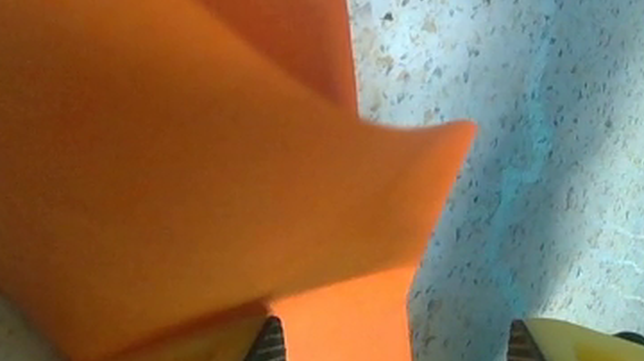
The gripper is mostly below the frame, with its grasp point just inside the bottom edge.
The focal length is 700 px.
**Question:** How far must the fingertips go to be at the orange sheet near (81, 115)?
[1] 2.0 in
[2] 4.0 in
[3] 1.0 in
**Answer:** 1

